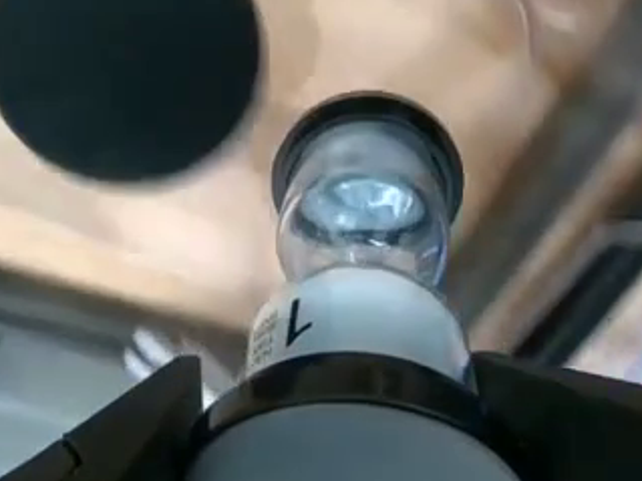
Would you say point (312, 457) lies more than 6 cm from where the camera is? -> Yes
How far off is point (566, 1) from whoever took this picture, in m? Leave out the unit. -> 0.232
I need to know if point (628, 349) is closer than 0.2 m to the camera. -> No
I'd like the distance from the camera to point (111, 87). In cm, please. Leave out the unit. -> 11.0
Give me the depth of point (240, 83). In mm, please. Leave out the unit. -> 114
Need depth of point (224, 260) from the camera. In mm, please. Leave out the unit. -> 255
